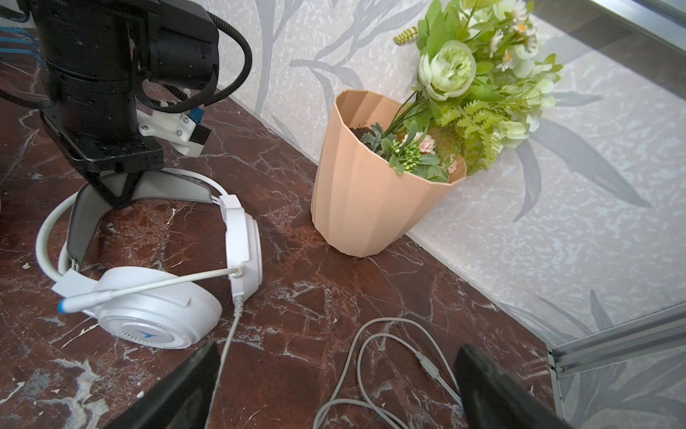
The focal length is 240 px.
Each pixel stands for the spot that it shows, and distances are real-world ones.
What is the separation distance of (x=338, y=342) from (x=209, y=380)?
246mm

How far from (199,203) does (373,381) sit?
32.9 centimetres

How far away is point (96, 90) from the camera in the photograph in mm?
208

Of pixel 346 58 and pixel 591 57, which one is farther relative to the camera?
pixel 346 58

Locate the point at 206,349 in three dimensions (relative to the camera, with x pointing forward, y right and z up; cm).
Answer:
(8.7, -4.6, -4.5)

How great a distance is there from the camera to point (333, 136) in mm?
302

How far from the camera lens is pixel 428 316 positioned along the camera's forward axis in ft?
1.262

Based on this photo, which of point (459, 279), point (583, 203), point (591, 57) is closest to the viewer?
point (591, 57)

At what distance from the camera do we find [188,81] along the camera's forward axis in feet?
0.771

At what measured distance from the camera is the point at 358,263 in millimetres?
399

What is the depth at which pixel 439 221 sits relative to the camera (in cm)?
49.1

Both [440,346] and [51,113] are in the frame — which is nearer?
[51,113]

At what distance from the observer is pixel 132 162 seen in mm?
247

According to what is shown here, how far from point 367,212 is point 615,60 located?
34.1 cm

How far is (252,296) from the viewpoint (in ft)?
0.997

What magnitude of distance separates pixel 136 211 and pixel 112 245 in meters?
0.052

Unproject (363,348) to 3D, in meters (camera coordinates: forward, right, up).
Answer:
(0.312, 0.038, -0.160)

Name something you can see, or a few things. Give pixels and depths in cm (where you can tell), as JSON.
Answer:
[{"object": "loose white cable", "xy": [386, 336]}, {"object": "white headphones", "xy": [155, 312], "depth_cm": 18.5}, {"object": "peach flower pot", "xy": [371, 193], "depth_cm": 28.8}]
